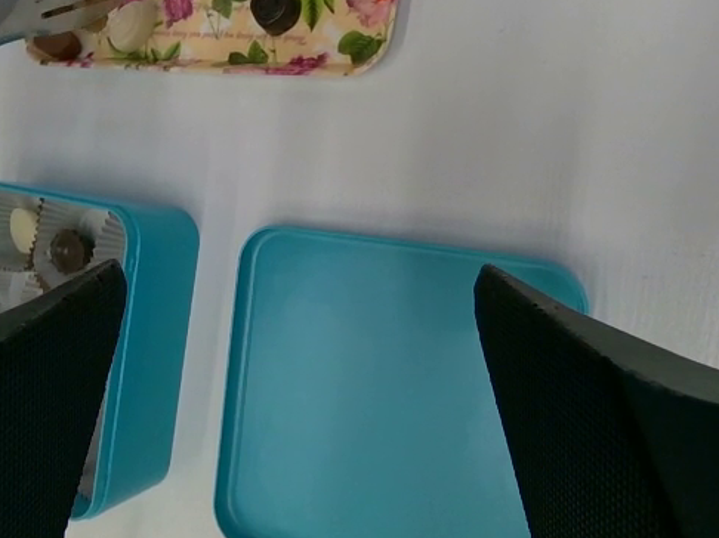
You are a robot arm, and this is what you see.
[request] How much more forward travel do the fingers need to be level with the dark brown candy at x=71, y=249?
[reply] 0.148 meters
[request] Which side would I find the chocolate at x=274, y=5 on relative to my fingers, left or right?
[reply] left
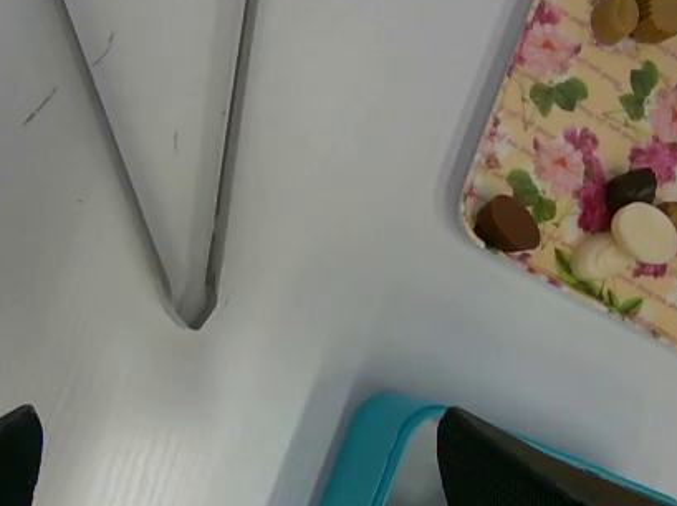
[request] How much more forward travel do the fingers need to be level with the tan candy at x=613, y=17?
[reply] 0.288 meters
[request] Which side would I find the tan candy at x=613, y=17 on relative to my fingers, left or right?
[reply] right
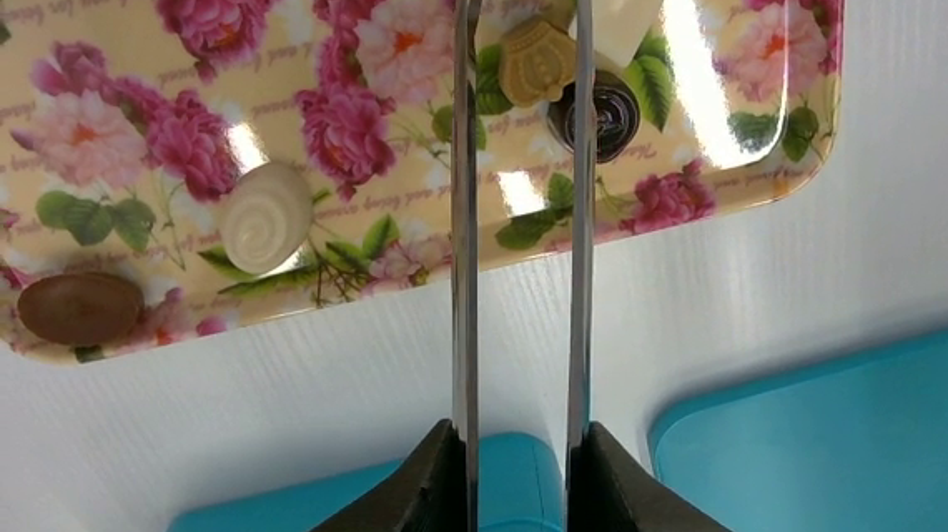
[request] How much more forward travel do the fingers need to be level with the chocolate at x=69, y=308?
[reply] 0.070 meters
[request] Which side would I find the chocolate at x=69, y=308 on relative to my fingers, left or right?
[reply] left
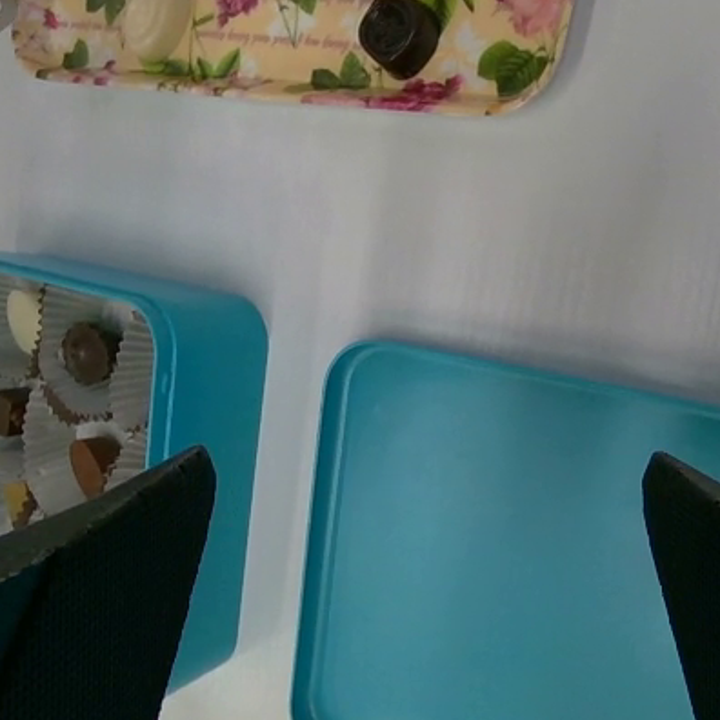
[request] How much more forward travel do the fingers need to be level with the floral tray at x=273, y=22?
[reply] 0.221 meters
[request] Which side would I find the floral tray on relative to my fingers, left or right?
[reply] left
